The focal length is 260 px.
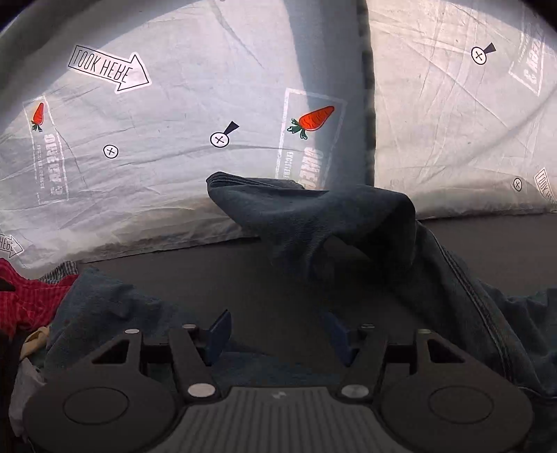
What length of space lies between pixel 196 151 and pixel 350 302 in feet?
0.891

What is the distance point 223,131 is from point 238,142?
0.025m

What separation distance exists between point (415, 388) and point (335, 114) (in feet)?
0.936

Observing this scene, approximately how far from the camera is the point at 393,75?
214 millimetres

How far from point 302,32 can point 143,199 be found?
0.331m

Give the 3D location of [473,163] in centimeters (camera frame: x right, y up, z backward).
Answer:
(29.1, 13.1, -28.4)

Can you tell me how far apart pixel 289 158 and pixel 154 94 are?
190 millimetres

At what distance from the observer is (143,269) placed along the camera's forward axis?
405 mm

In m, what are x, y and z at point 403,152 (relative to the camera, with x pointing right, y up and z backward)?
(0.163, 0.127, -0.287)

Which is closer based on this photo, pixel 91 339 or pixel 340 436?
pixel 340 436

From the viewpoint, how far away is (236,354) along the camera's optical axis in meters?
0.259

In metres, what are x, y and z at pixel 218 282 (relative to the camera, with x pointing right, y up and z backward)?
(-0.081, -0.043, -0.356)

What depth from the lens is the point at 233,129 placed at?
28.7cm

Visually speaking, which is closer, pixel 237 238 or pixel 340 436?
pixel 340 436

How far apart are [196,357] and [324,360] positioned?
20.3cm

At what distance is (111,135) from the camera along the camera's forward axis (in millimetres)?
277

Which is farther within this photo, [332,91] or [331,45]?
[332,91]

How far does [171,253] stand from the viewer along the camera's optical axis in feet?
1.371

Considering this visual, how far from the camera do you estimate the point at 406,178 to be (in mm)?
317

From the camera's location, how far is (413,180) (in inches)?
12.50

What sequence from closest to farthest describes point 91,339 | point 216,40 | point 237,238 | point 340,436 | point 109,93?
point 340,436
point 216,40
point 109,93
point 91,339
point 237,238

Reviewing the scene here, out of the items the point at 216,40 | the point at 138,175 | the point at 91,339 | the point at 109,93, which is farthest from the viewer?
the point at 138,175

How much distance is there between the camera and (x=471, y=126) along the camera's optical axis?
9.49 inches
